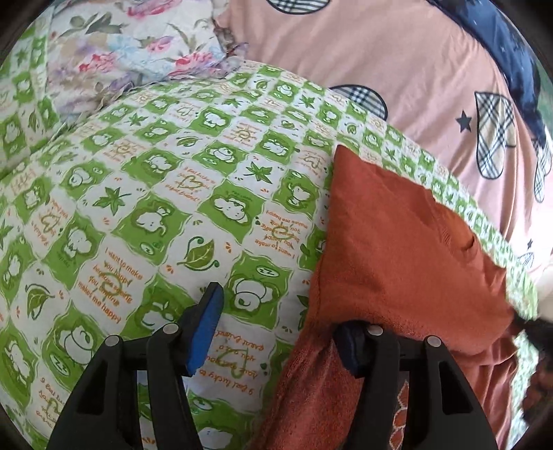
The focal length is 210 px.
green-and-white patterned bedsheet position in the image	(x=166, y=194)
the spot at (x=387, y=365) to the rust-orange knitted garment located at (x=397, y=242) straight line (meters)	0.12
the spot at (x=310, y=68) camera range (meters)	0.30
